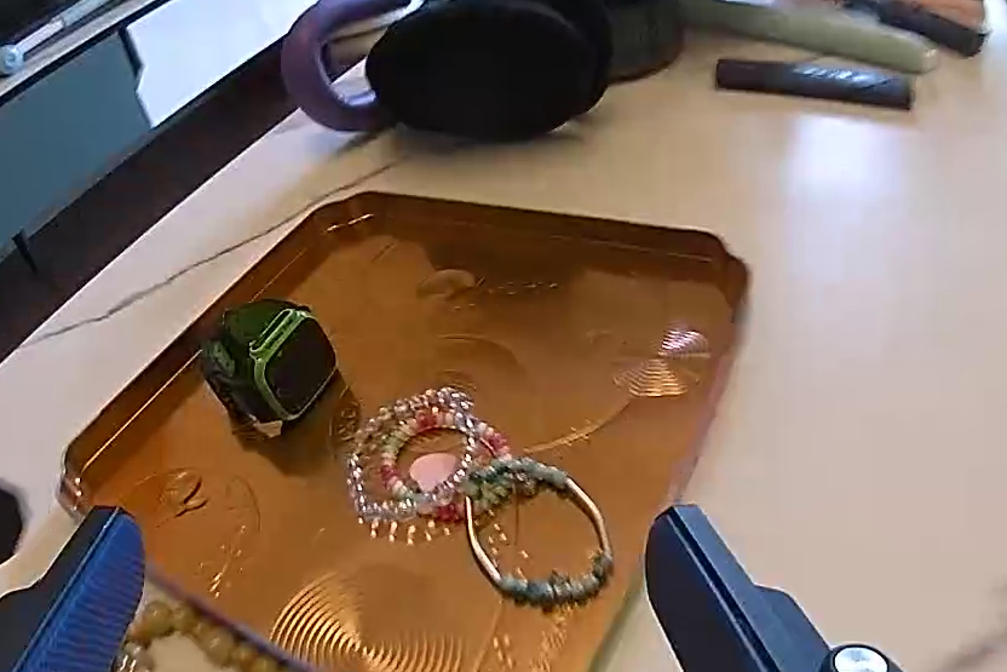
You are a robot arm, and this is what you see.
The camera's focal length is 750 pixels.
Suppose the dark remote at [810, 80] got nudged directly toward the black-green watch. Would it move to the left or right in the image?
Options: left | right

left

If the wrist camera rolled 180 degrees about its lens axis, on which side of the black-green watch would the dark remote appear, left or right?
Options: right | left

left

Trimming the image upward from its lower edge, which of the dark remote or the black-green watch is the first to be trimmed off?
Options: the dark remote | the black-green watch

the black-green watch

